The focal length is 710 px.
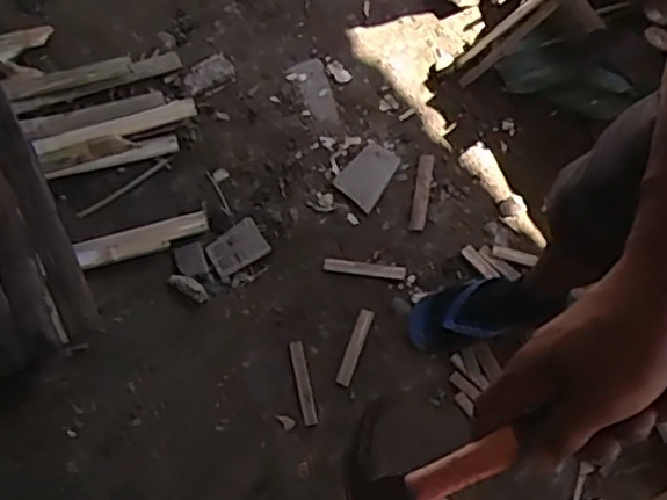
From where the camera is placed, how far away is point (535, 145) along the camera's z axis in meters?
1.308

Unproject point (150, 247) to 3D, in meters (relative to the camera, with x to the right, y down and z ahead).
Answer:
(-0.325, -0.004, 1.265)

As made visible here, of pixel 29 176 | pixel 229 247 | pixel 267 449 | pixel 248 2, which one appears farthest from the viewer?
pixel 248 2

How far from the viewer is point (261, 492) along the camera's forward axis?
3.768 ft

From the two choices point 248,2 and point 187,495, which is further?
point 248,2

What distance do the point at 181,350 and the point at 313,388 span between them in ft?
0.783

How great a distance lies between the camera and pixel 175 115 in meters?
1.327

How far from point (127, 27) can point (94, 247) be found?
1.526 feet

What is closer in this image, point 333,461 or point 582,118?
point 333,461

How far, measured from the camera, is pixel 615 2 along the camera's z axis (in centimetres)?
127.9

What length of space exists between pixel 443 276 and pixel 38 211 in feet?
2.187

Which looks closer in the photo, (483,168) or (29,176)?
(29,176)

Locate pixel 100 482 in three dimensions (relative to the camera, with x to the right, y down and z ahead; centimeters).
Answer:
(-37.4, 37.2, 114.6)

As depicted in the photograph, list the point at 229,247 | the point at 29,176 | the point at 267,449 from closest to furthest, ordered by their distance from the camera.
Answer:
the point at 29,176 < the point at 267,449 < the point at 229,247

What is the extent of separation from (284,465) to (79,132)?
0.686 metres

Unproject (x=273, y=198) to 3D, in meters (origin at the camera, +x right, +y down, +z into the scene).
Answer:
(-0.113, -0.096, 1.335)

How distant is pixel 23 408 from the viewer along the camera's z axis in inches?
45.45

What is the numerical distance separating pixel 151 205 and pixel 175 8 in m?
0.420

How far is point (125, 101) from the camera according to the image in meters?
1.363

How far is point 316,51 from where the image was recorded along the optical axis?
4.654 ft

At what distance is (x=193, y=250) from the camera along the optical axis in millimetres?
1285

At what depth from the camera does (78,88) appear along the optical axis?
132.8cm

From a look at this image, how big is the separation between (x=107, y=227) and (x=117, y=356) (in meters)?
0.233
